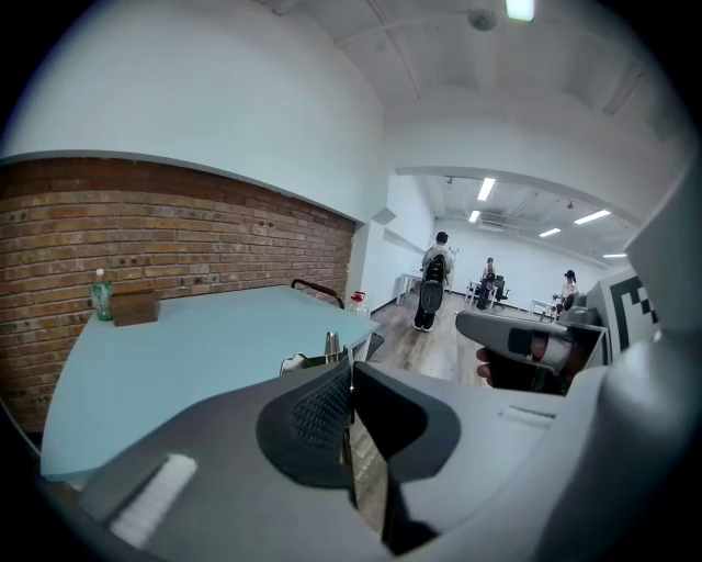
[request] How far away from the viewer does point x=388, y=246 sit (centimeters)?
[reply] The camera is 281.4 centimeters from point x=388, y=246.
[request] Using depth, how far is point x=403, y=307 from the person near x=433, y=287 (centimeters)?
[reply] About 136.5 centimeters, straight-line.
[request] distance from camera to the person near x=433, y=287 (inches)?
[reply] The depth is 86.8 inches.
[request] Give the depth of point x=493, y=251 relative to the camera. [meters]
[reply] Maybe 4.754 meters.
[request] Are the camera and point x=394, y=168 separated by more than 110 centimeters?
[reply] Yes
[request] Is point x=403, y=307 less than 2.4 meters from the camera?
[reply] No
